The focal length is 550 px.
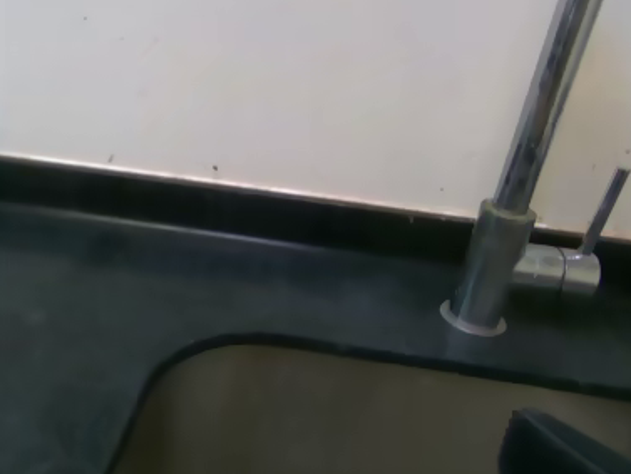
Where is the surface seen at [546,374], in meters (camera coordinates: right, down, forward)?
(0.152, 0.092, 0.387)

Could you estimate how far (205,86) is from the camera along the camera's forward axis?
1.540ft

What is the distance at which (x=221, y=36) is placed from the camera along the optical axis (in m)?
0.453

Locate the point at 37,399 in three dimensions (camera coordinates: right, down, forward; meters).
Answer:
(-0.159, 0.093, 0.294)

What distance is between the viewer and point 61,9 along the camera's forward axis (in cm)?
44.4

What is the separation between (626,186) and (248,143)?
0.323 m

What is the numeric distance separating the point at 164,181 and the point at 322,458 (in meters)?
0.271

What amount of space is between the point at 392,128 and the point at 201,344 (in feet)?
0.817

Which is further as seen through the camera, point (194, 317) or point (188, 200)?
point (188, 200)

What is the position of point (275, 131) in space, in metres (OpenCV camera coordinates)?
(-0.037, -0.093, 0.486)

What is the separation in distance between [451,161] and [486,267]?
0.126 metres

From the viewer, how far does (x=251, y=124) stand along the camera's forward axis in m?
0.483

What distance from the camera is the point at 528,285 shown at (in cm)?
41.1

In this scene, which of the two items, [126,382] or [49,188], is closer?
[126,382]

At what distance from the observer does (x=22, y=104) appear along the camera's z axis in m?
0.477

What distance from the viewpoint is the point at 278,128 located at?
48.4 cm

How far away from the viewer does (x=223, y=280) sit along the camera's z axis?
1.431 ft

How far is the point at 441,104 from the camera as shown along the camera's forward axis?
1.555ft

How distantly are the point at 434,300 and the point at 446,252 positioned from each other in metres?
0.069

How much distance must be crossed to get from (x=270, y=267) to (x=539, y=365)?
0.212 m

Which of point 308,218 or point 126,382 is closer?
point 126,382
